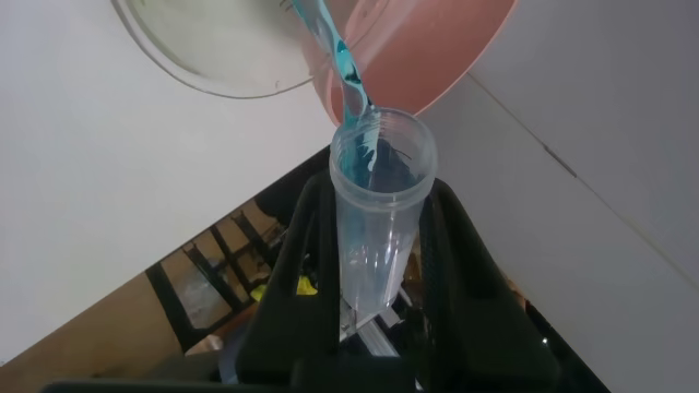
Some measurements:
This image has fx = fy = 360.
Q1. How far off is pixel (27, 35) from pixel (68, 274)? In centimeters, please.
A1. roughly 21.5 centimeters

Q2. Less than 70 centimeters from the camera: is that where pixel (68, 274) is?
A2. yes

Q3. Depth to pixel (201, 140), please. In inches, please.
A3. roughly 10.4 inches

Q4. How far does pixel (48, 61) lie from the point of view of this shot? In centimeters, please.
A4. roughly 16.1 centimeters

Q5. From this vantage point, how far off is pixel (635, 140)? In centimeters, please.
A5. roughly 28.3 centimeters

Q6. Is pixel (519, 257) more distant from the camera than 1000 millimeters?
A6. no

